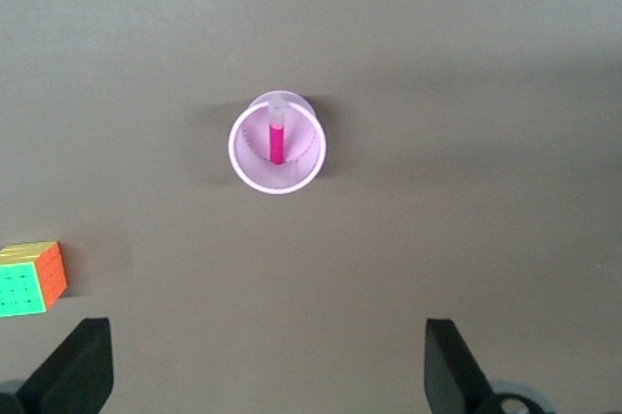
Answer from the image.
Question: my fingertips and the pink marker @ (278, 106): how far apart, in m?
Answer: roughly 0.335 m

